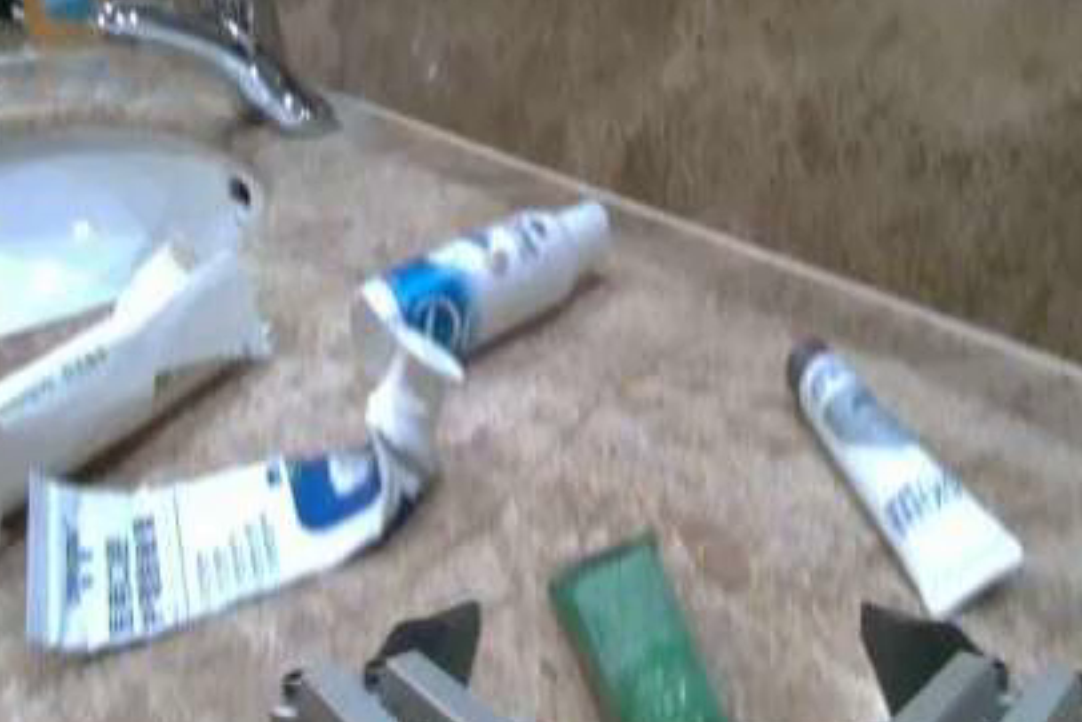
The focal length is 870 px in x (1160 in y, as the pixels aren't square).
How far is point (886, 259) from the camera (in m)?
0.434
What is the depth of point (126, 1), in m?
0.659
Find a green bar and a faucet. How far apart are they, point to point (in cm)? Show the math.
Green bar: pixel (635, 632), depth ≈ 24.4 cm
Faucet: pixel (209, 27), depth ≈ 68.8 cm
Gap across the image ≈ 42.2 cm
Depth gap = 68.8 - 24.4 = 44.4 cm
Distance = √(gap across the image² + depth gap²) = √(42.2² + 44.4²) = 61.3 cm
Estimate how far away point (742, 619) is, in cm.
27.3
